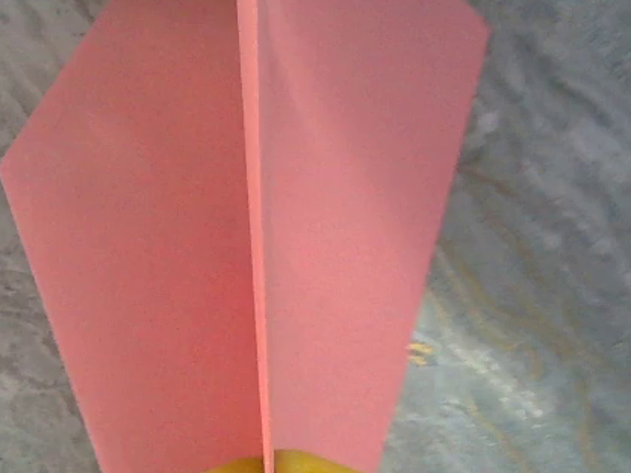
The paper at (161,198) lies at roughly 5.1 inches from the camera.
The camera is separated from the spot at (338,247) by 5.4 inches.
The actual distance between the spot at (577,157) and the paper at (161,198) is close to 4.6 inches.
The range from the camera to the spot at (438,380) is 5.2 inches.
